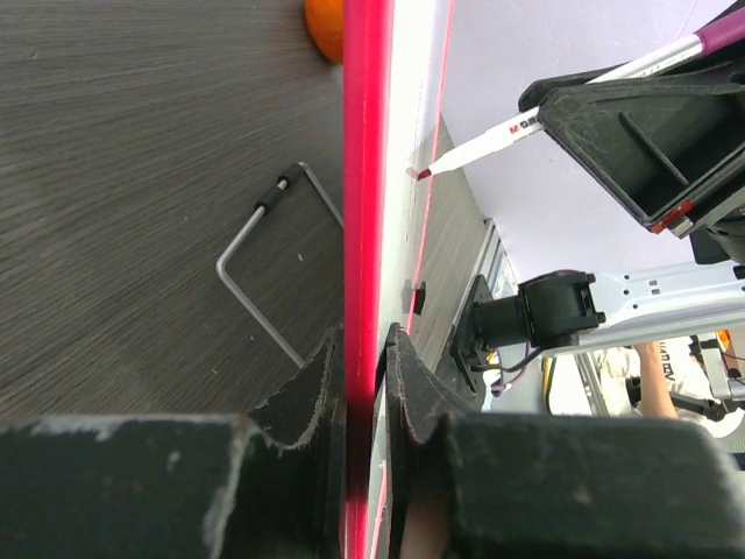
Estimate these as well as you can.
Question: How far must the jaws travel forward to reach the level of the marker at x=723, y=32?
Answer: ~4.8 in.

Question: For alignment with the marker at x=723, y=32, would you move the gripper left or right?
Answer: Right.

